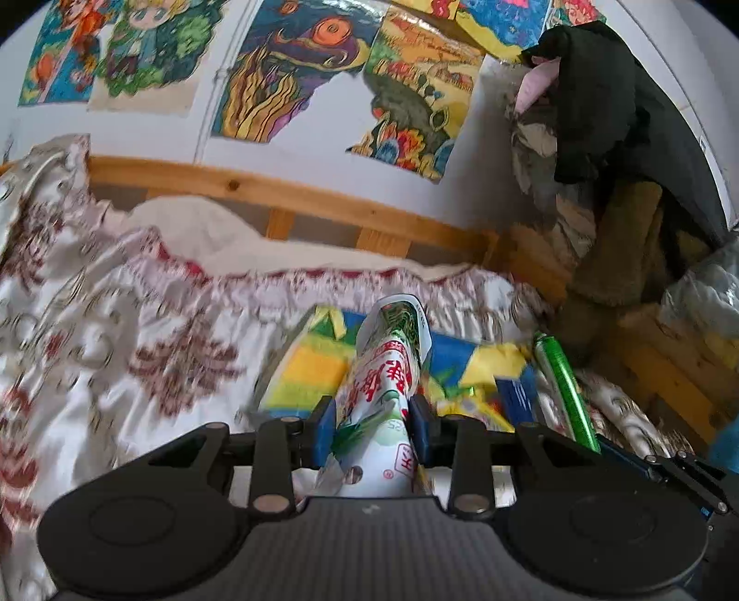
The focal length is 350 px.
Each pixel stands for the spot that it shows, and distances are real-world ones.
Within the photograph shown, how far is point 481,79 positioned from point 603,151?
0.425m

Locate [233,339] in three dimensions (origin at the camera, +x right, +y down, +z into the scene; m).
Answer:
(-0.196, 0.027, 0.457)

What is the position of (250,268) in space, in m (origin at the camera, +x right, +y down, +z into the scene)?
(-0.216, -0.092, 0.574)

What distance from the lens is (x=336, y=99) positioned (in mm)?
605

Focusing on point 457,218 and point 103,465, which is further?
point 457,218

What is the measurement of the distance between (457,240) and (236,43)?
674 millimetres

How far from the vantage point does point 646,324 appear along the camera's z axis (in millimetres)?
473

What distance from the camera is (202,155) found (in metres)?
0.578

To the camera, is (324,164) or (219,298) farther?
(324,164)

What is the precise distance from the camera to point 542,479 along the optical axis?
0.063 meters

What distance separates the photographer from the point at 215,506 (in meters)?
0.054

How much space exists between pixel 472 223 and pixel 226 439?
2.808 feet

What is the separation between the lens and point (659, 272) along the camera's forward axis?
0.444 metres

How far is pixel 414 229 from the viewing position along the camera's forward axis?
0.739 meters

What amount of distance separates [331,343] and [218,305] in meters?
0.190

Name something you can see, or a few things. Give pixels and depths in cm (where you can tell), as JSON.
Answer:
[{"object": "green stick snack", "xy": [564, 389], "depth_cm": 19.2}, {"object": "patterned bedspread", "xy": [139, 352], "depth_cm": 37.2}, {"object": "tray", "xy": [277, 386], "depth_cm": 41.2}, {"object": "white snack packet", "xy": [386, 393], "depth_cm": 13.3}, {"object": "yellow wrapper", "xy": [476, 409]}]

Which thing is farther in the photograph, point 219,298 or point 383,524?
point 219,298

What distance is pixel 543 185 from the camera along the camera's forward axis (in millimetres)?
596
